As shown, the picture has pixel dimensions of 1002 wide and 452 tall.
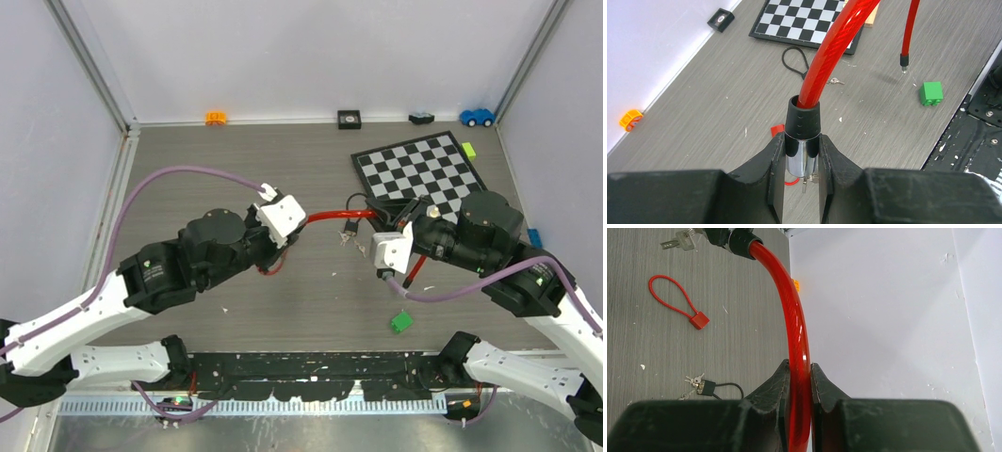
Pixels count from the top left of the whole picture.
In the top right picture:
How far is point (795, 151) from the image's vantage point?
0.432ft

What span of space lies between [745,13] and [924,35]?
0.53 metres

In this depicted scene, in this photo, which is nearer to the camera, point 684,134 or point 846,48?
point 846,48

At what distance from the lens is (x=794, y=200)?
0.44 meters

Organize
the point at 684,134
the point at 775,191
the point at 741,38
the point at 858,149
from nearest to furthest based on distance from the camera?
the point at 775,191 → the point at 858,149 → the point at 684,134 → the point at 741,38

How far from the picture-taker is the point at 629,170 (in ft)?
1.86

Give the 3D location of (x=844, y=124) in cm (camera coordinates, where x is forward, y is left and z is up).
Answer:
(46.6, -9.2, -2.7)

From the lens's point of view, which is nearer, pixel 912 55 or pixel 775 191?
pixel 775 191

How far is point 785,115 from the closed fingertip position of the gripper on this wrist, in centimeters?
36.0

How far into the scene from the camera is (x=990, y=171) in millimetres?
369

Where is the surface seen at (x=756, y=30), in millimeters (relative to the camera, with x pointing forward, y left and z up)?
(594, 141, 242)

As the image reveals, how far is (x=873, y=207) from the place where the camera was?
3.6 centimetres

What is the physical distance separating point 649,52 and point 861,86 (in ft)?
1.97

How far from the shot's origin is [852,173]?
0.252 feet

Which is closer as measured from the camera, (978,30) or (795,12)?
(978,30)

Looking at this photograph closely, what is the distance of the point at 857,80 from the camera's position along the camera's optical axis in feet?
1.61

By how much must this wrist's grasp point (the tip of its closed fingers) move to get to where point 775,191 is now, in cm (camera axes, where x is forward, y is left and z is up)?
(-6.3, 0.9, -1.6)

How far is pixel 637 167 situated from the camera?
1.847 ft

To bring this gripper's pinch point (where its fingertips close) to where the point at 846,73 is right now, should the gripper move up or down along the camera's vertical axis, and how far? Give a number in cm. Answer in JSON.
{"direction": "up", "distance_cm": 11.6}

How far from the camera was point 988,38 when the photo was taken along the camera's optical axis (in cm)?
45.1

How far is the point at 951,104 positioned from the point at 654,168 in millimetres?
756

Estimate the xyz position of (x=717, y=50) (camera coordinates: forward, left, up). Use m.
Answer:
(0.633, 0.276, 0.194)

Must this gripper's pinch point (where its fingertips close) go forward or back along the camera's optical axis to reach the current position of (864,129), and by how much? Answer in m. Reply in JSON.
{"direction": "forward", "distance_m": 0.302}

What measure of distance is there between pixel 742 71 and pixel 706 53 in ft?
0.53

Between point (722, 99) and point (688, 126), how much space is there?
4.91 inches

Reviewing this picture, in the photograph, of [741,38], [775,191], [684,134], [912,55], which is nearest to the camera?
[775,191]

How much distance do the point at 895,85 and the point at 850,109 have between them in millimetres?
118
